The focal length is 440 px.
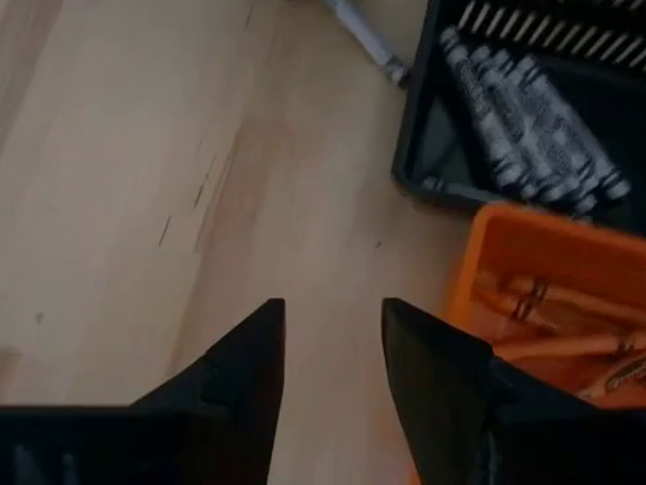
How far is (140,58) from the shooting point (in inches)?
8.54

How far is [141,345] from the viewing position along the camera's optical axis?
0.643 ft

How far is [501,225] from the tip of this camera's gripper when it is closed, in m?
0.081

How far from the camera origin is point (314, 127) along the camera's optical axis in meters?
0.215

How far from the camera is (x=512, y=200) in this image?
0.205 m

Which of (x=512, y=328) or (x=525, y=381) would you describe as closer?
(x=525, y=381)

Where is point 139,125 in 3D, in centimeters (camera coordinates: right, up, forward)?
(-9.1, 5.8, 21.2)

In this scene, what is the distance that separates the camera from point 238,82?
21.7 cm

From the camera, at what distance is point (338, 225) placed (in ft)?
0.683

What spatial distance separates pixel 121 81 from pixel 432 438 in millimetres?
217

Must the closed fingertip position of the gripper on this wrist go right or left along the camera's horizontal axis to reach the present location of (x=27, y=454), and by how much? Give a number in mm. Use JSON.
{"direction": "left", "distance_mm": 28}

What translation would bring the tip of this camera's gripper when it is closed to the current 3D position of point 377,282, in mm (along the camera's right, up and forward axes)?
(20, 2, 95)

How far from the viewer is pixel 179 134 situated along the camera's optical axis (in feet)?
0.695

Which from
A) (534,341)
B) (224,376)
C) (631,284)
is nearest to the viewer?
(224,376)

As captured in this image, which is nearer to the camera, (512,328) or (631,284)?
(631,284)

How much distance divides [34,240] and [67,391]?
73mm

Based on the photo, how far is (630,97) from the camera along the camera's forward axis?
0.717 feet

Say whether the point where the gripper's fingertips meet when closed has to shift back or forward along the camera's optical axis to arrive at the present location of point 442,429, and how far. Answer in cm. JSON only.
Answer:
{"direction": "back", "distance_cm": 3.5}

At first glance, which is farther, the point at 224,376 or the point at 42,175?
the point at 42,175

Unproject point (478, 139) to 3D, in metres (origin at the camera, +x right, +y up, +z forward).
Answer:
(0.074, 0.049, 0.211)

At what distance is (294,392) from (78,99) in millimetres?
179

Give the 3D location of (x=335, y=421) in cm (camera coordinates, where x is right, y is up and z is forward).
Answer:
(0.6, -8.0, 19.5)

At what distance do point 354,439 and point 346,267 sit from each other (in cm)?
7.7

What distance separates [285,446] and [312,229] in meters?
0.099

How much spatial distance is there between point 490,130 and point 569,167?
0.136 ft

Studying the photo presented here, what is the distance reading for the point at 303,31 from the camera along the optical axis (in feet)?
0.728

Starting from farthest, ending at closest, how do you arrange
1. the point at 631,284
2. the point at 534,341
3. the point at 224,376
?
the point at 534,341 → the point at 631,284 → the point at 224,376
